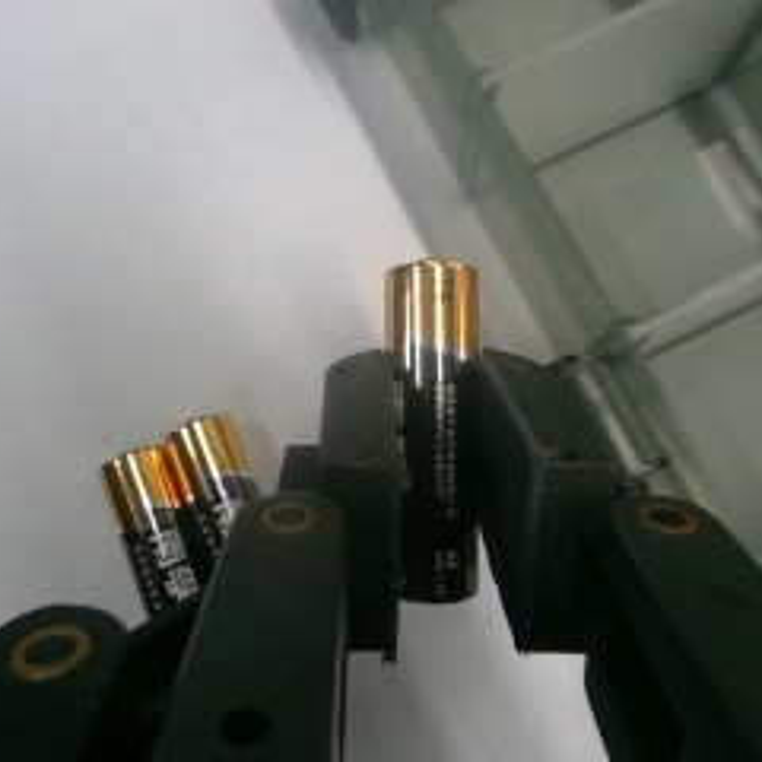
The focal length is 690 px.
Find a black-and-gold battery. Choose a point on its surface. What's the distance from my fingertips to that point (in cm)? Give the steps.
Where the fingertips would meet: pixel (421, 420), depth ≈ 11.2 cm
Black-and-gold battery: pixel (207, 452), depth ≈ 13.6 cm
Ahead = object depth − fingertip depth = 13.6 − 11.2 = 2.4 cm
Right of the fingertips ≈ -4.0 cm
Down from the fingertips ≈ 0.8 cm
Straight-line distance = √(ahead² + right² + down²) = √(2.4² + (-4.0)² + 0.8²) = 4.7 cm
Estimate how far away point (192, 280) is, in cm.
15.6
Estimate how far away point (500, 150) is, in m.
0.115
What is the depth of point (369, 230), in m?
0.155
